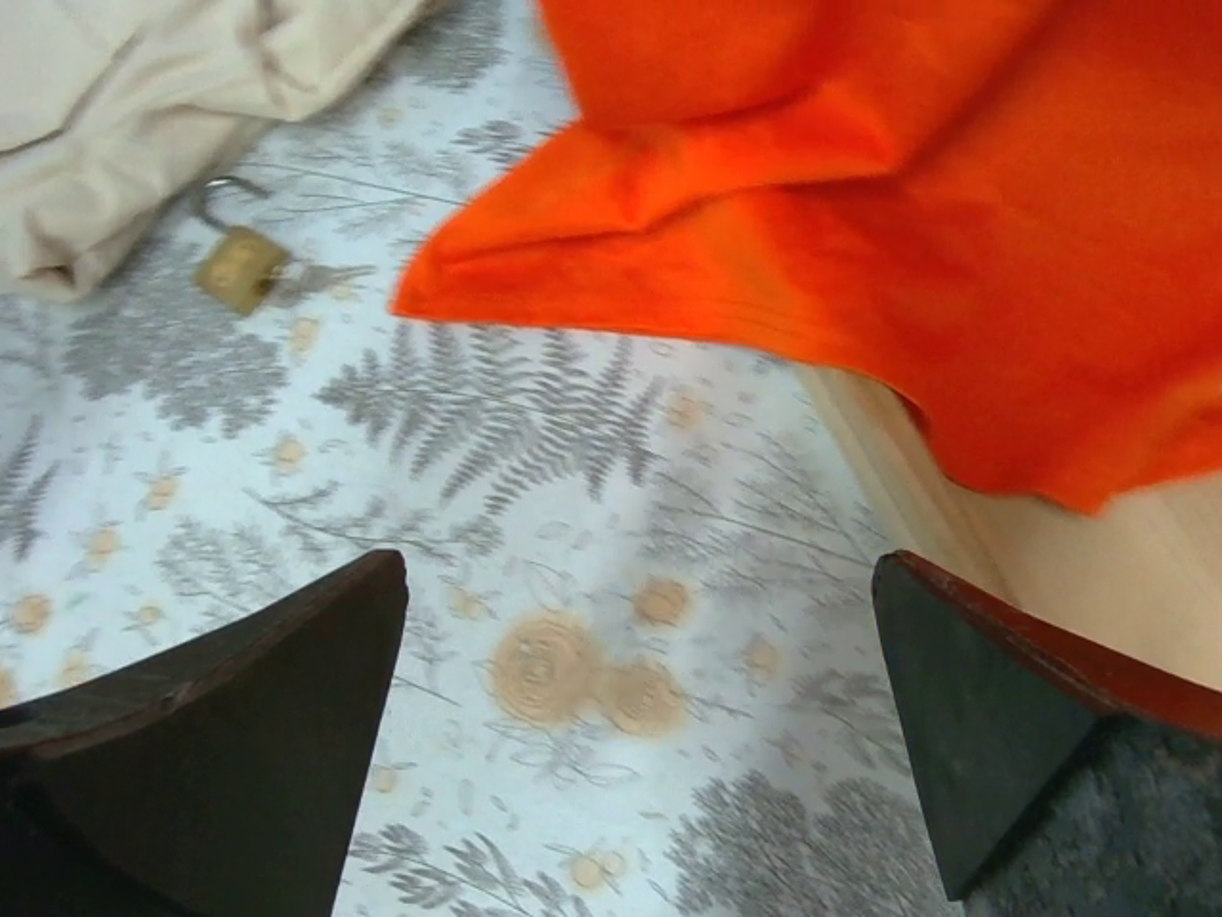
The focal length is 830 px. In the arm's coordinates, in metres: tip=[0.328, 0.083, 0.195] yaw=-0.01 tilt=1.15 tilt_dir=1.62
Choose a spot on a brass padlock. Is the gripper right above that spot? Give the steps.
Brass padlock: pixel (239, 272)
Spot straight below the gripper: (703, 642)
Error right in the picture ≈ -0.213 m
Error up in the picture ≈ 0.170 m
Picture right, in the arm's axes = (cos(yaw), sin(yaw)) = (cos(-0.01), sin(-0.01)) = (1.000, -0.010)
Picture up, in the arm's axes = (-sin(yaw), cos(yaw)) = (0.010, 1.000)
Move = error right × picture right + error up × picture up = -0.213 × (1.000, -0.010) + 0.170 × (0.010, 1.000) = (-0.211, 0.172) m
Target = tip + move = (0.328, 0.083) + (-0.211, 0.172) = (0.117, 0.255) m
Length of the move = √((-0.211)² + 0.172²) = 0.272 m
Lined up (within 0.02 m)? 0.272 ≥ 0.02, so no
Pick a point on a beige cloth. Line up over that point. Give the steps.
Beige cloth: pixel (31, 113)
Spot straight below the gripper: (703, 642)
Error right in the picture ≈ -0.306 m
Error up in the picture ≈ 0.241 m
Picture right, in the arm's axes = (cos(yaw), sin(yaw)) = (cos(-0.01), sin(-0.01)) = (1.000, -0.010)
Picture up, in the arm's axes = (-sin(yaw), cos(yaw)) = (0.010, 1.000)
Move = error right × picture right + error up × picture up = -0.306 × (1.000, -0.010) + 0.241 × (0.010, 1.000) = (-0.304, 0.244) m
Target = tip + move = (0.328, 0.083) + (-0.304, 0.244) = (0.024, 0.327) m
Length of the move = √((-0.304)² + 0.244²) = 0.390 m
Lined up already (within 0.02 m)? 0.390 ≥ 0.02, so no
